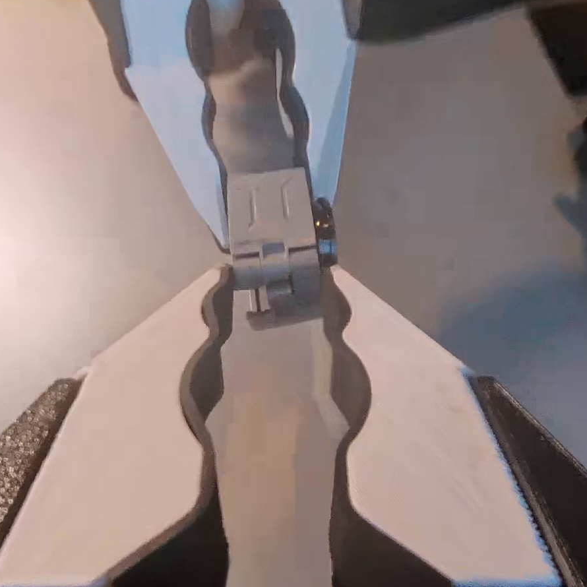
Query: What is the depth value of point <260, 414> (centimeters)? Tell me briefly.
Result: Measured from the camera, point <260, 414> is 19.0 centimeters away.
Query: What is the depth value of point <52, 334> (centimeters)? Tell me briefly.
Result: Measured from the camera, point <52, 334> is 21.2 centimeters away.
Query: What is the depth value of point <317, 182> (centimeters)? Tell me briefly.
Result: Measured from the camera, point <317, 182> is 17.8 centimeters away.
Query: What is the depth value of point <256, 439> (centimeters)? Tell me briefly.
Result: Measured from the camera, point <256, 439> is 18.5 centimeters away.
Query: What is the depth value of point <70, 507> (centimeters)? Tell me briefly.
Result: Measured from the camera, point <70, 507> is 7.0 centimeters away.
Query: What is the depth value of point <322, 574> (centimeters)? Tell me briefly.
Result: Measured from the camera, point <322, 574> is 15.9 centimeters away.
